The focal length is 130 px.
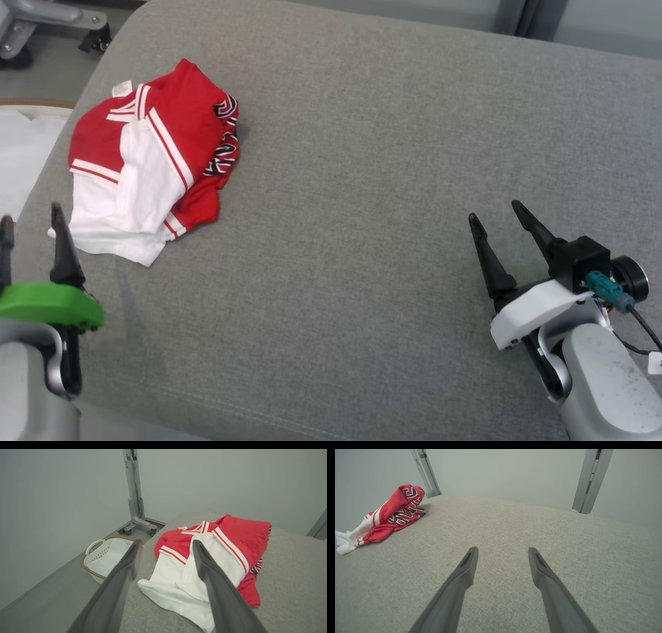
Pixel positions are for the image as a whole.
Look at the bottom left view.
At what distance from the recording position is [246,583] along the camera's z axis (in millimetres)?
188

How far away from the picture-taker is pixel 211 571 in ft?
0.245

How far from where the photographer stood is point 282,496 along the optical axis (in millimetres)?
518

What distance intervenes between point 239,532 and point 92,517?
67.7 centimetres

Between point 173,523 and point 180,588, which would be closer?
point 180,588

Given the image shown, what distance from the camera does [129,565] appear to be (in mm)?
76

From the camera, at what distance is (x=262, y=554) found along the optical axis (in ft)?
0.656

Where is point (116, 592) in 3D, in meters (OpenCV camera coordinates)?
(-0.024, 0.028, 0.063)

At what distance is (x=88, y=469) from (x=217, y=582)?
0.709 meters

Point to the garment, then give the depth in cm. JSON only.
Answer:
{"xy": [220, 556], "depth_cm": 20.6}

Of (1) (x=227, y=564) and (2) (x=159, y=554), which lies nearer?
(1) (x=227, y=564)

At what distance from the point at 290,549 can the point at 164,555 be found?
0.935ft

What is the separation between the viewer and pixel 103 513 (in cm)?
70.5

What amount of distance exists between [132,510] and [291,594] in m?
0.867

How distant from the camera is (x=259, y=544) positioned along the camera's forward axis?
19.9 centimetres

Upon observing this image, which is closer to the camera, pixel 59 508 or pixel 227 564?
pixel 227 564

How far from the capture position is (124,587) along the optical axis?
2.69 inches

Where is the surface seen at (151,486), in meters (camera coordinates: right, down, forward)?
(-0.078, -0.338, 0.820)
